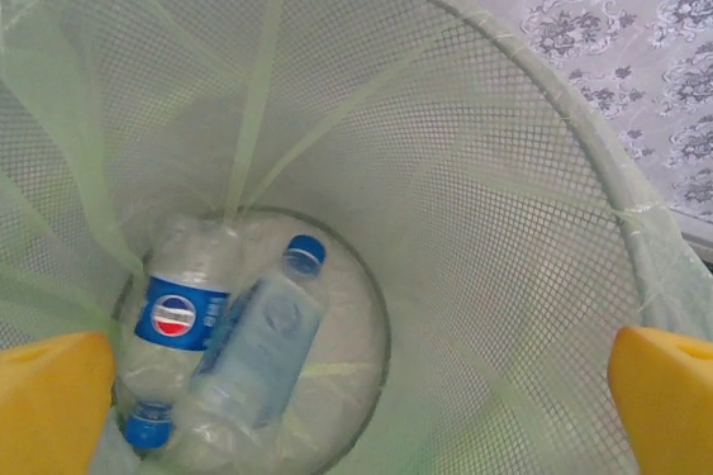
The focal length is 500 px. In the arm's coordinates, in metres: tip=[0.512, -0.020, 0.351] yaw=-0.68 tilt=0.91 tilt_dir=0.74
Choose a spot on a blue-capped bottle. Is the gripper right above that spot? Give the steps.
Blue-capped bottle: pixel (195, 262)
Going straight down, the gripper lands at: (281, 395)
Error right in the picture ≈ -0.064 m
Error up in the picture ≈ 0.081 m
Picture right, in the arm's axes = (cos(yaw), sin(yaw)) = (cos(-0.68), sin(-0.68)) = (0.778, -0.629)
Picture up, in the arm's axes = (-sin(yaw), cos(yaw)) = (0.629, 0.778)
Move = error right · picture right + error up · picture up = -0.064 · (0.778, -0.629) + 0.081 · (0.629, 0.778) = (0.001, 0.103) m
New position = tip + move = (0.512, -0.020) + (0.001, 0.103) = (0.513, 0.083) m
Distance to move = √(0.001² + 0.103²) = 0.103 m
Lined up (within 0.02 m)? 0.103 ≥ 0.02, so no
